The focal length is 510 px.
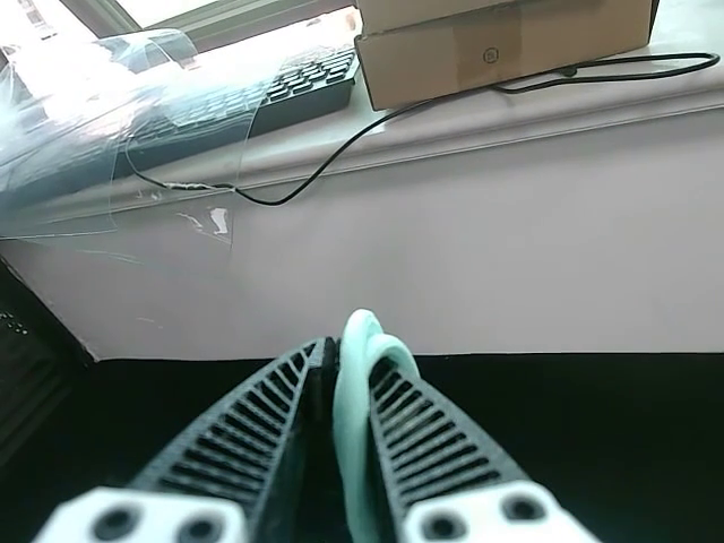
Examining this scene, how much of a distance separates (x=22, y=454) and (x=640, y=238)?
0.77 m

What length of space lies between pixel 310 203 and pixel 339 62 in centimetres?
12.6

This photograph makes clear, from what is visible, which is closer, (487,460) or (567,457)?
(487,460)

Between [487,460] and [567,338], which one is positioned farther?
[567,338]

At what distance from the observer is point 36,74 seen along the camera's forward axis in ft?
2.06

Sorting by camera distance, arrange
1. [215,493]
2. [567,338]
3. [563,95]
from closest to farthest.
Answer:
[215,493], [563,95], [567,338]

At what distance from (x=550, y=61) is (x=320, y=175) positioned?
18.7 cm

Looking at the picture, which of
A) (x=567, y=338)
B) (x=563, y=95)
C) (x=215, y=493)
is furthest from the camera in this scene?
(x=567, y=338)

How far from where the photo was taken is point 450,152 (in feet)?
1.26

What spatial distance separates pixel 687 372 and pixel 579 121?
252mm

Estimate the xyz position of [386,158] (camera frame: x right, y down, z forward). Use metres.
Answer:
(0.022, -0.081, 0.390)

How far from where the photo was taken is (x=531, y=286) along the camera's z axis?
472 millimetres

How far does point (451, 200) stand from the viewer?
0.42m

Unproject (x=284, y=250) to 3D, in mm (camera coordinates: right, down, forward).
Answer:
(-71, -15, 497)

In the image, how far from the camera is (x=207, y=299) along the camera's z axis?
0.58 metres

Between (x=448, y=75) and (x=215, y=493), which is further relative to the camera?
(x=448, y=75)

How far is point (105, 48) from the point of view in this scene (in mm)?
638

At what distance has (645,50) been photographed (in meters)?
0.35

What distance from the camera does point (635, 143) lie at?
0.37 meters

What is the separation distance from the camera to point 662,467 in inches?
15.57

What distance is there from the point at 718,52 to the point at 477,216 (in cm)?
19.1

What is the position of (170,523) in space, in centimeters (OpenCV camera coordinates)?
(-2.6, 3.6, 7.2)

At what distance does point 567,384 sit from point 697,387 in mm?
104
